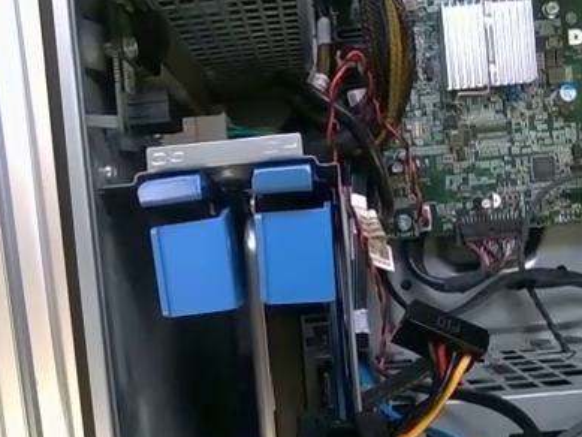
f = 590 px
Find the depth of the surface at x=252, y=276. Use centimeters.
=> 17.5 cm
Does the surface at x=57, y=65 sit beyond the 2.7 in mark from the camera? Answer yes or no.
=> yes
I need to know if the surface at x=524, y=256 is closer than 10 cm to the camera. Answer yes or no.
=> no
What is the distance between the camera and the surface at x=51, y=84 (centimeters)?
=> 16.0 cm
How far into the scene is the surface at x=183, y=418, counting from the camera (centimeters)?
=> 23.9 cm
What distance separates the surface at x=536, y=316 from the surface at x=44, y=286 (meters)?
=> 0.273 m
